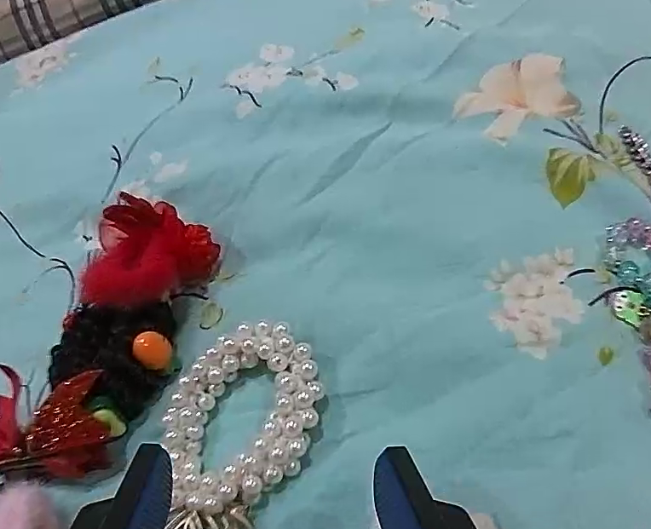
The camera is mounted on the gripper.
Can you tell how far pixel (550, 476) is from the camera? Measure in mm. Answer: Looks like 125mm.
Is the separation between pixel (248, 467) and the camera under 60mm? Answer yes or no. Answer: no
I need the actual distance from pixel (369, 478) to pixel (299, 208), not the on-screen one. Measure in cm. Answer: approx 11.4cm
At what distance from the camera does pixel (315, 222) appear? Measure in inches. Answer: 8.1in.
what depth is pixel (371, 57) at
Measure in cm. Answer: Roughly 26.6cm.
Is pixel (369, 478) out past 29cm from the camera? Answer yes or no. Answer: no
